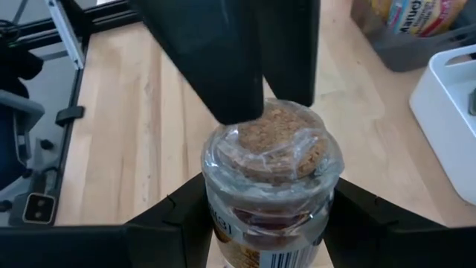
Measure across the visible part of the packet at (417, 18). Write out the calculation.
True size ≈ 9.9 cm
Opposite edges: (388, 18), (455, 18)
Apparent size = 455 − 388 = 67 px
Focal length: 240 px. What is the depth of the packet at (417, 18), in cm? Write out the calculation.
Distance from the camera = focal length × true size / apparent size = 240 × 9.9 / 67 = 35.5 cm
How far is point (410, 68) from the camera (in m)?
0.40
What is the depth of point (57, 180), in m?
0.42
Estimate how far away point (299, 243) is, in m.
0.07
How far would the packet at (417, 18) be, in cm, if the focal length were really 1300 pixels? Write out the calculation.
Distance from the camera = focal length × true size / apparent size = 1300 × 9.9 / 67 = 192.1 cm
